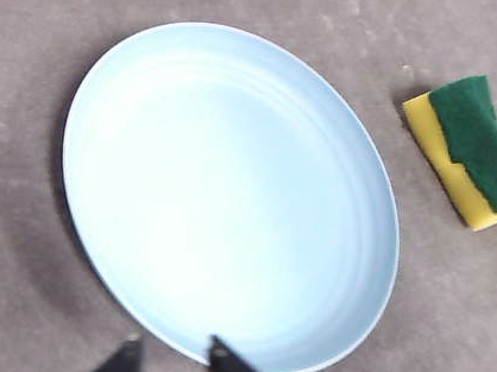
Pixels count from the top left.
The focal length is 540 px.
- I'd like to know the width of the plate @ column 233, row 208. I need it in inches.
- Probably around 7.8 inches.
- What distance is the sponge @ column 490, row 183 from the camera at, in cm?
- It's about 37.7 centimeters away.
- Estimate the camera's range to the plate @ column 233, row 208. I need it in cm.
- Approximately 30.6 centimeters.
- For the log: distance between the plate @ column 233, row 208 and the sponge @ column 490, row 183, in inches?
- approx 7.9 inches
